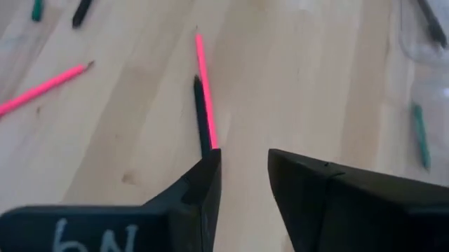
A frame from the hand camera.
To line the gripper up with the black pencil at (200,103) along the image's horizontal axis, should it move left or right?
left
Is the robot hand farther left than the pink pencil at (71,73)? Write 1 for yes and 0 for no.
0
